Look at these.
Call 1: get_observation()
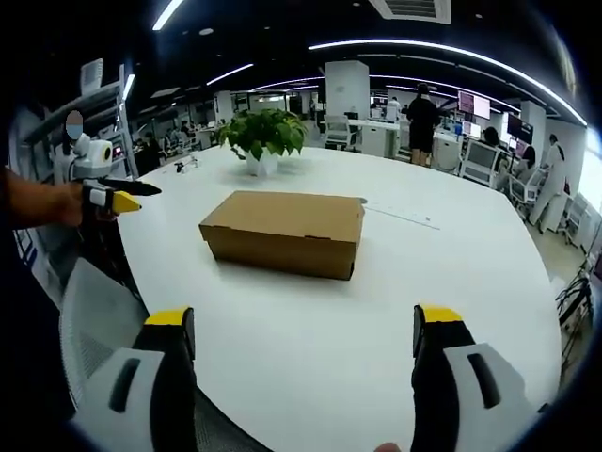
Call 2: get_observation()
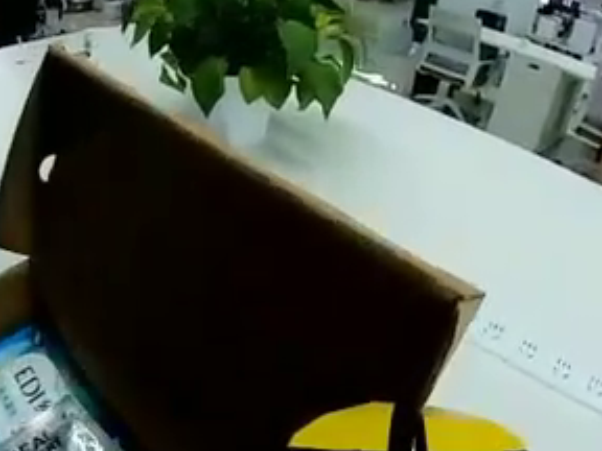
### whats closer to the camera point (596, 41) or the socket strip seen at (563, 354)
the socket strip seen at (563, 354)

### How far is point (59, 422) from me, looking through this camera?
~23.4 centimetres

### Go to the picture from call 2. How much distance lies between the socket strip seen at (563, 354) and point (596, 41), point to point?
~528.3 centimetres

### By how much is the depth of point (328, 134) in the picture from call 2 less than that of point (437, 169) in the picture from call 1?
153.4 centimetres

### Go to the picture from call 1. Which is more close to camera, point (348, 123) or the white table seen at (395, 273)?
the white table seen at (395, 273)

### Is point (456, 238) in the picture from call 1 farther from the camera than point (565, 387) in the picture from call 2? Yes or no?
yes

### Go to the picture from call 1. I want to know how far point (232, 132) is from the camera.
~69.3 centimetres

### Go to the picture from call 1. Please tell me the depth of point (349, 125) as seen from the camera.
~304.8 centimetres

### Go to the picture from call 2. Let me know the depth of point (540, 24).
~440.2 centimetres

